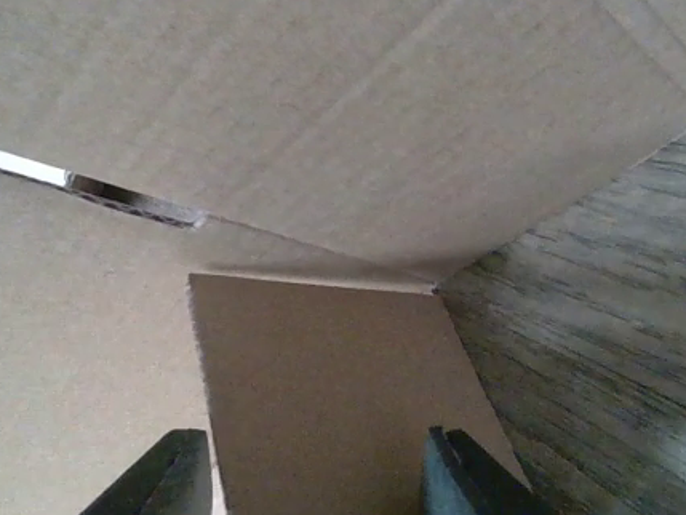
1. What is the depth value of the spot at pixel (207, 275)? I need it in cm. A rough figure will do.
11 centimeters
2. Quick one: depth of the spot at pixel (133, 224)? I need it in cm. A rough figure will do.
10 centimeters
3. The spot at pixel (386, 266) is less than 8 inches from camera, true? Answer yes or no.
Yes
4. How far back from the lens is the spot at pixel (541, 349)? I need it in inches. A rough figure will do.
5 inches
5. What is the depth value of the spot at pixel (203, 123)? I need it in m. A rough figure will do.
0.08 meters
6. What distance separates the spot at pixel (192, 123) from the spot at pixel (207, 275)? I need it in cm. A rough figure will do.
4 centimeters
